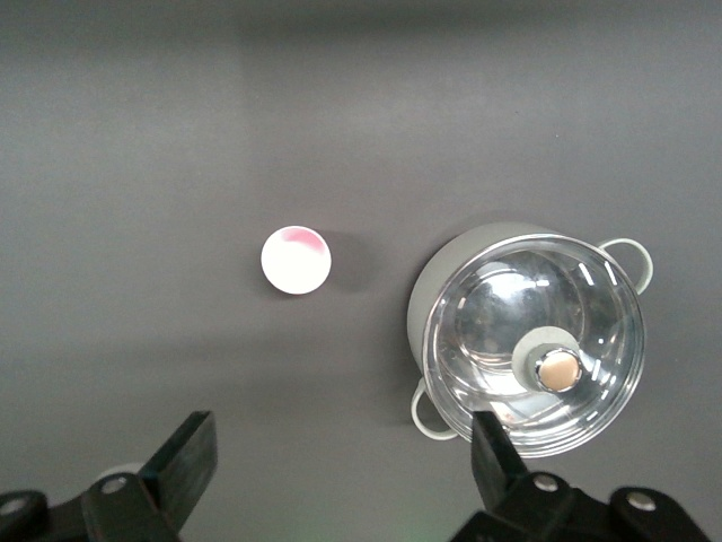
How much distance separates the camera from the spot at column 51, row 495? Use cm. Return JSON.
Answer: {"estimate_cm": 61.7}
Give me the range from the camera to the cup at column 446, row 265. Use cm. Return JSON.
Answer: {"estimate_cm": 48.4}
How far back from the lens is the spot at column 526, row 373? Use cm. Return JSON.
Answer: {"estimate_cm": 41.7}
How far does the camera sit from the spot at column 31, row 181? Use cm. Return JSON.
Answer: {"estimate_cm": 54.6}
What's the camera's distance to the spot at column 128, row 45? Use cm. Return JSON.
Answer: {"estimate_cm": 52.3}
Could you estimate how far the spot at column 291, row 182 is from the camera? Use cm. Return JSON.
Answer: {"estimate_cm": 55.5}
